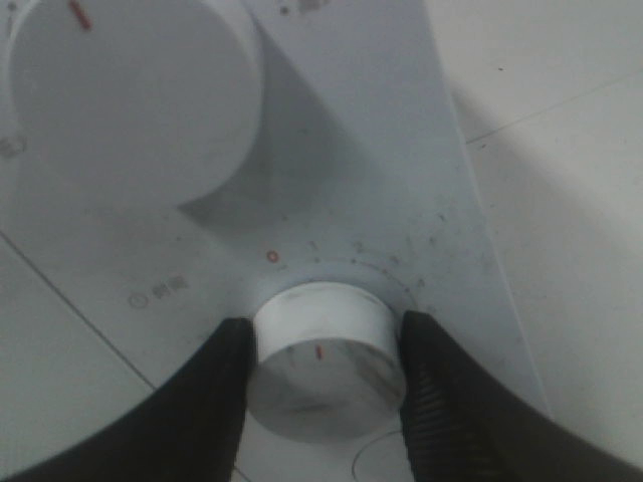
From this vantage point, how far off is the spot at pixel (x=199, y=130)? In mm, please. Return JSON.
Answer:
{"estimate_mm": 79}
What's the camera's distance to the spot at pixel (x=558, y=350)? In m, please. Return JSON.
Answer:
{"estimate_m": 0.219}
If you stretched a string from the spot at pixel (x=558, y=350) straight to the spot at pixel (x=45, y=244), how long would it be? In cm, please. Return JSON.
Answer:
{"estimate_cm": 20.2}
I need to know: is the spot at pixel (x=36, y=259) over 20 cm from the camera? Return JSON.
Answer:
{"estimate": false}
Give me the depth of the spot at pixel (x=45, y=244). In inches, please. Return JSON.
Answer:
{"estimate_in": 4.2}
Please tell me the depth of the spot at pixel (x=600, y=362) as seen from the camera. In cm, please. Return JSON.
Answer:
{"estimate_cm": 20.7}
